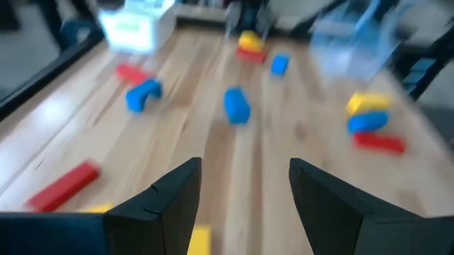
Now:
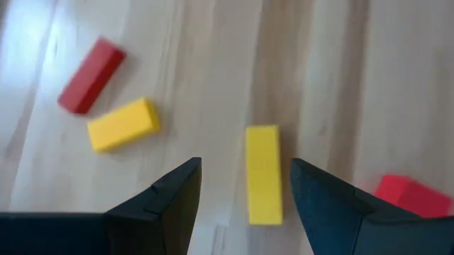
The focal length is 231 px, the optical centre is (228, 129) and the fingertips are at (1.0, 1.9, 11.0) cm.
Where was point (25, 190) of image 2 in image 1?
out of view
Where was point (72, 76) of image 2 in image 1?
[50, 184]
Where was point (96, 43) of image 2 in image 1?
[82, 162]
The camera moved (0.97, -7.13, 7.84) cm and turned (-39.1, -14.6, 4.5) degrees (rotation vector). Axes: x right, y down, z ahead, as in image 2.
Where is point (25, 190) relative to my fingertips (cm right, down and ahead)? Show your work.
Same point in image 1: out of view, so can't triangulate
Estimated depth ≈ 22.7 cm
Right of the camera ≈ -20.3 cm
Down from the camera ≈ 6.1 cm
From the fingertips = (right, down, depth) − fingertips = (-20.3, 6.1, 22.7) − (1.0, 1.9, 11.0) = (-21.3, 4.2, 11.7) cm
Between the fingers? no
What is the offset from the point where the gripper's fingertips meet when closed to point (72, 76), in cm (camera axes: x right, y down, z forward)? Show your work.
Same point in image 1: (50, 184)
Lens distortion: small
Without the rotation = (50, 184) rotated by (39.1, 14.6, -4.5) degrees = (122, 32)
Disparity in x = 122 − 72 = 50 px
Pixels from centre = 122 − 228 = -106 px
Depth = (focal length × move right − pixels from centre × move ahead) ÷ disparity = (231 × 0.97 − (-106) × 7.84) ÷ 50 = (224.07 − (-831.04)) ÷ 50 = 1055.11 ÷ 50 = 21.1 cm
Right of the camera ≈ -14.4 cm
Down from the camera ≈ -5.0 cm
From the fingertips = (right, down, depth) − fingertips = (-14.4, -5.0, 21.1) − (1.0, 1.9, 11.0) = (-15.4, -6.9, 10.1) cm
Between the fingers? no
